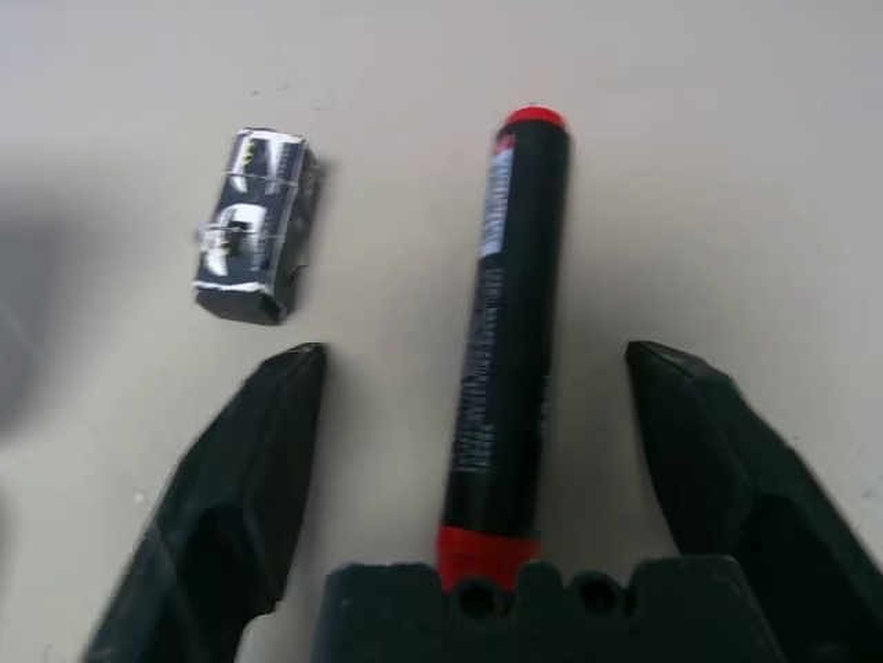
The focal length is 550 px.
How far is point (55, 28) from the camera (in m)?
0.149
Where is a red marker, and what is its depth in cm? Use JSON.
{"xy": [505, 316], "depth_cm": 11.1}
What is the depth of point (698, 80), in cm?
14.2
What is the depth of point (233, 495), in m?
0.074
